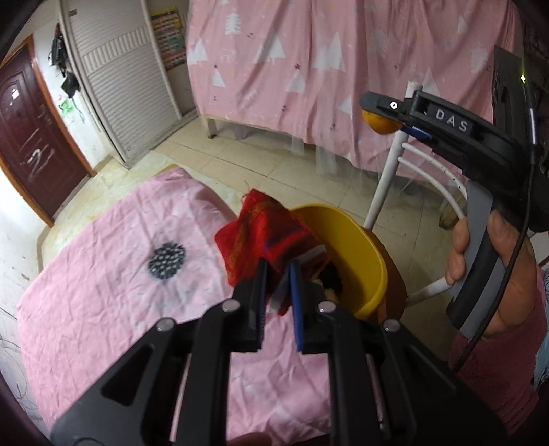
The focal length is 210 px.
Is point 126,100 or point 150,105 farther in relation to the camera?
point 150,105

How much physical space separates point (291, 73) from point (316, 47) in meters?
0.22

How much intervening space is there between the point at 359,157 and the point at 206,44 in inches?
49.54

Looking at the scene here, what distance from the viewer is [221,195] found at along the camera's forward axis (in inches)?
51.30

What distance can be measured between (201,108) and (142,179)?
0.77 m

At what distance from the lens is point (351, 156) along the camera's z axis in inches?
41.87

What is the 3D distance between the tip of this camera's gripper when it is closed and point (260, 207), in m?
0.04

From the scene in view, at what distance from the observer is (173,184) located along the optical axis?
0.28 meters

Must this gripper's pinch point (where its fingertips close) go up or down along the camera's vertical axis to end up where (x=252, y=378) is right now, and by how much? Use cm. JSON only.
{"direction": "down", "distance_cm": 10.2}

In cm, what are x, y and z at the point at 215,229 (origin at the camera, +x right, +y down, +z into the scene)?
(-7.1, 1.4, 23.5)

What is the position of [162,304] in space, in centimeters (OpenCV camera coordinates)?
(-12.1, 9.1, 18.3)

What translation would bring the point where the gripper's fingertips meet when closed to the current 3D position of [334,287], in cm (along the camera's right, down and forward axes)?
(13.4, 13.2, 33.8)

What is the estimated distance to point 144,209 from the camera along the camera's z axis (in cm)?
26.4

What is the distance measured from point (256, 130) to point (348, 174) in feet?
2.79

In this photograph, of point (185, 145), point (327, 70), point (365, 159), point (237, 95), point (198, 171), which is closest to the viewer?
point (327, 70)

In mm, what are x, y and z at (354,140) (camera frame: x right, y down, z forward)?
(396, -395, 991)

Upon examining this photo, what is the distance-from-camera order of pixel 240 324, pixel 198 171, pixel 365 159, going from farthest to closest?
pixel 198 171
pixel 365 159
pixel 240 324

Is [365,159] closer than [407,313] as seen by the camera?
No

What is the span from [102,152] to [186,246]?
254.0cm

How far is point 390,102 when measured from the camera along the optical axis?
0.13 metres

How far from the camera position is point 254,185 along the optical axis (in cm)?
132.5

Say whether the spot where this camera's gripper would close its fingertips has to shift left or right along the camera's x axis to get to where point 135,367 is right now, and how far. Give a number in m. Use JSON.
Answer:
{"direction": "left", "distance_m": 0.049}

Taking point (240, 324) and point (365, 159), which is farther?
point (365, 159)

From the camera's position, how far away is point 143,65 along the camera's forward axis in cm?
122.0

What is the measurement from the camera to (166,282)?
19.8 centimetres

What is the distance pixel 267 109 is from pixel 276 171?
414 millimetres

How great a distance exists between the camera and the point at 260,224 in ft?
0.43
